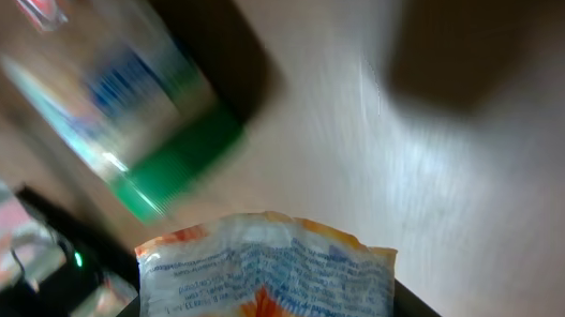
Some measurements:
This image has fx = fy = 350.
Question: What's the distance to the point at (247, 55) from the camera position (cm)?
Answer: 15cm

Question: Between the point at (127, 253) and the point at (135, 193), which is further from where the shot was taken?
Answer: the point at (127, 253)

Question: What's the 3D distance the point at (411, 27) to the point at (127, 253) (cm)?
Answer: 43cm

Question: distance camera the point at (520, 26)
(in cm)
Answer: 10cm

